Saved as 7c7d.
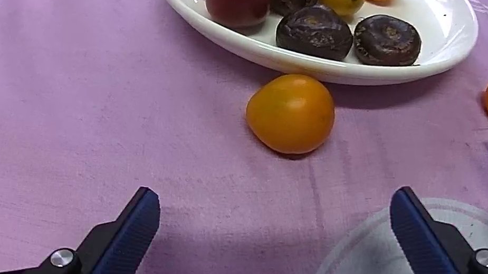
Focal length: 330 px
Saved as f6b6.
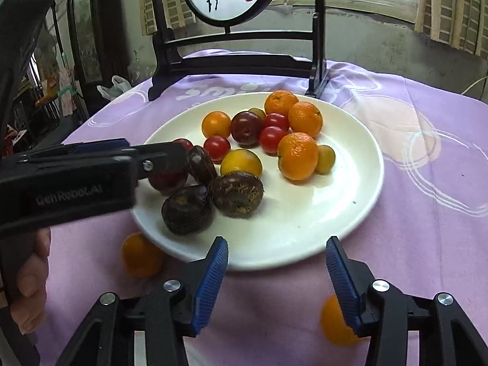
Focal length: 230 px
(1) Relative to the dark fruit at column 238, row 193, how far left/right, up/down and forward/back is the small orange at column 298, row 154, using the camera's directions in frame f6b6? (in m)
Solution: right: 0.048, up: 0.032, forward: 0.021
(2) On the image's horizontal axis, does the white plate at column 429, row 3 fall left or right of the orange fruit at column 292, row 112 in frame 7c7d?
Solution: right
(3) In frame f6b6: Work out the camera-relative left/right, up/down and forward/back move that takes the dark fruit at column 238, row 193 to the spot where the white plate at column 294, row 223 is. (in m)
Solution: right: 0.044, down: 0.025, forward: 0.011
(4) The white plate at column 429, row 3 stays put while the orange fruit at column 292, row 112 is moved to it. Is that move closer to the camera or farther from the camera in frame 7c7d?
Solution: farther
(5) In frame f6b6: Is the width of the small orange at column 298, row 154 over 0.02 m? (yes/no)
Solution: yes
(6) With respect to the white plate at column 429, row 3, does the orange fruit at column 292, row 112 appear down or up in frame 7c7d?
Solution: down
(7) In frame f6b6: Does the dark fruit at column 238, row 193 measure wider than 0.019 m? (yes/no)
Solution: yes
